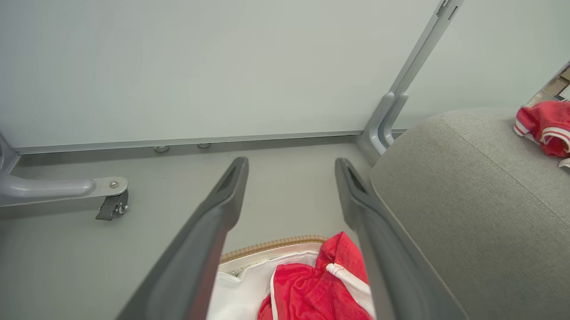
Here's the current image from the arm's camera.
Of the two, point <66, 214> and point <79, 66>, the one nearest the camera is point <79, 66>.
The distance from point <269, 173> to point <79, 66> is 46.6 cm.
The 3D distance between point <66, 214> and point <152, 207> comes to 16.7 cm.
